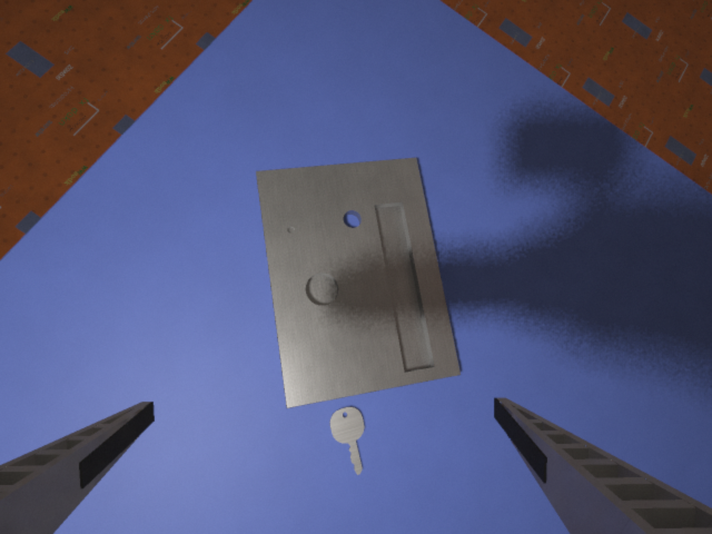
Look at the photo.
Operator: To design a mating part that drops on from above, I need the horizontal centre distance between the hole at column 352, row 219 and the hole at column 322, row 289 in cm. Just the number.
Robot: 6.4
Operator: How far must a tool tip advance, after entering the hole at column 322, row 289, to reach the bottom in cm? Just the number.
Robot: 1.0
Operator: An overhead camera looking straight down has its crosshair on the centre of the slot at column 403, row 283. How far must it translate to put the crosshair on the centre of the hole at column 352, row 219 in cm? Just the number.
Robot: 6.8
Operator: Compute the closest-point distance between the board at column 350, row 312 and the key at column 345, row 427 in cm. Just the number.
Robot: 0.8
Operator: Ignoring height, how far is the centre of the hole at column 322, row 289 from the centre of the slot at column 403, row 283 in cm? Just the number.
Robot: 6.7
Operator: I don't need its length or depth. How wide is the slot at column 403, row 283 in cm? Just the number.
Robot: 2.5
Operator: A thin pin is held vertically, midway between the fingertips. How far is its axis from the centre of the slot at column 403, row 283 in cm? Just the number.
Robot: 10.9
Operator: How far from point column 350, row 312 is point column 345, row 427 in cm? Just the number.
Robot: 8.9
